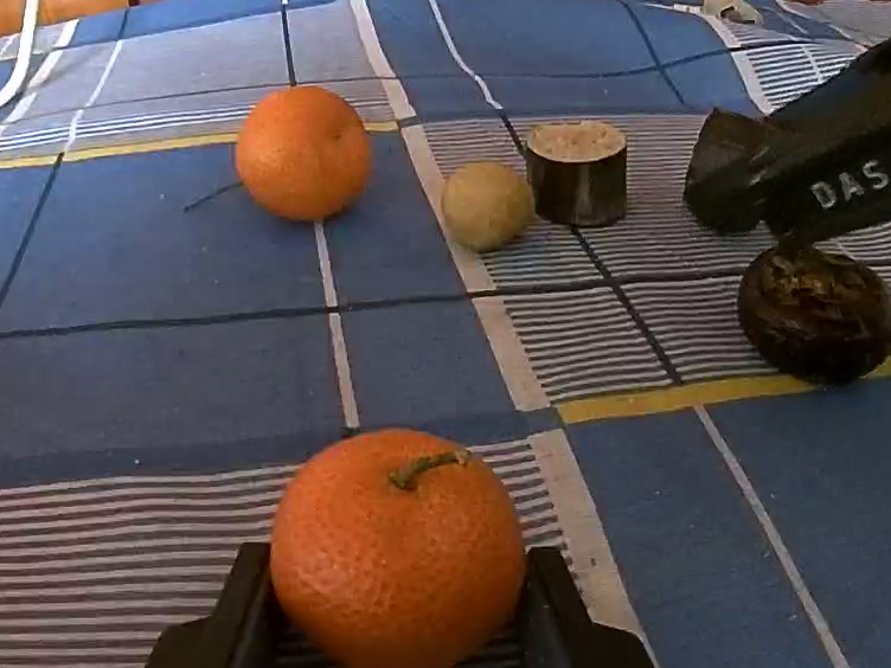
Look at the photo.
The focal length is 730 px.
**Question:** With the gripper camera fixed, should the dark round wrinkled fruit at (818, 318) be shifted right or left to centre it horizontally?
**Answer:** left

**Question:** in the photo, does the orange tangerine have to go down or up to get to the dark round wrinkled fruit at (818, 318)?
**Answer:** up

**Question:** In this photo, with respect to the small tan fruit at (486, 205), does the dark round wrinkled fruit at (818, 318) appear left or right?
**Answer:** right

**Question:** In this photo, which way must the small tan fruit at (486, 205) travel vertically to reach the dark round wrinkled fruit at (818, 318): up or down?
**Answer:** down

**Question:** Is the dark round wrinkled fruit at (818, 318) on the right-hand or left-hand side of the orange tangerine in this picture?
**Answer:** right

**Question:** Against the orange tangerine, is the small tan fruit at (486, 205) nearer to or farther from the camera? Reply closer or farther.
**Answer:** farther

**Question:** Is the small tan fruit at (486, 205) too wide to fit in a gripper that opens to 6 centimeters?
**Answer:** no

